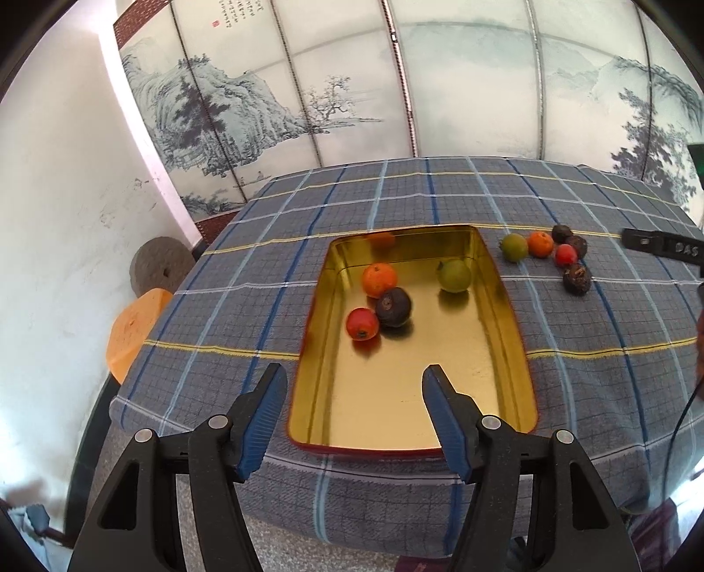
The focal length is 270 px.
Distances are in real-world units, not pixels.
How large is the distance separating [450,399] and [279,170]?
53.80 inches

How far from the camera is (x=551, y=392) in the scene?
176mm

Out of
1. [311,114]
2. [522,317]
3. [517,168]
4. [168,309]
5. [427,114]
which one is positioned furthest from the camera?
[311,114]

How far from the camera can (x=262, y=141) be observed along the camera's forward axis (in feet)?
3.61

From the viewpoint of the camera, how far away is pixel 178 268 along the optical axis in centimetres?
139.7

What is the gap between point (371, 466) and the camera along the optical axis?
0.598 ft

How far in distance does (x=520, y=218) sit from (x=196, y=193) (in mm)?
1666

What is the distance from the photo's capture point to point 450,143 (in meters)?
0.81

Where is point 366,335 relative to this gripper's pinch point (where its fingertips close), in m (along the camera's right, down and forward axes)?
(0.013, 0.000, 0.120)

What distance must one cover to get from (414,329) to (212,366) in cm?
23.6

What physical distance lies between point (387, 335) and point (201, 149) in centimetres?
147.8

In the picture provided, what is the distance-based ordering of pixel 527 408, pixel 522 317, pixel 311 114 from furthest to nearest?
pixel 311 114
pixel 522 317
pixel 527 408

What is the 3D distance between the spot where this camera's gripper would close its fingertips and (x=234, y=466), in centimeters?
7.9

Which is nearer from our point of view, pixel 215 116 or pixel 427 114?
pixel 427 114

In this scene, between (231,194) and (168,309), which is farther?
(231,194)

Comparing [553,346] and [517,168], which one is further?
[517,168]

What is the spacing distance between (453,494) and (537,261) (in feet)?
0.94

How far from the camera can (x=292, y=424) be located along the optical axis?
6.98 inches

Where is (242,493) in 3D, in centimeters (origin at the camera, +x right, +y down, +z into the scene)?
(-9.8, 17.3, 17.8)

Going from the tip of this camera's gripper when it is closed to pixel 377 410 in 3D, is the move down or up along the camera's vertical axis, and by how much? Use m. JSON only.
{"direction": "down", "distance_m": 0.061}

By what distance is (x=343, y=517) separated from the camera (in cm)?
15.5

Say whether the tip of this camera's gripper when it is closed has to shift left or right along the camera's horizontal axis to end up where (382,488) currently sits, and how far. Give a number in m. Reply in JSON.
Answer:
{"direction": "right", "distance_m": 0.023}

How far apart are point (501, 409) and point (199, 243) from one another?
1.95m

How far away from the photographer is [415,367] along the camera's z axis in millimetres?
235

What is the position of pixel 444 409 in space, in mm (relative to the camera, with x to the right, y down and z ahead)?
(32, 39, 85)

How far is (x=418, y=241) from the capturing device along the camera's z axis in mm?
309

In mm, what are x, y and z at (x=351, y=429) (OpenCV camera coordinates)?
(-1, 111, 208)
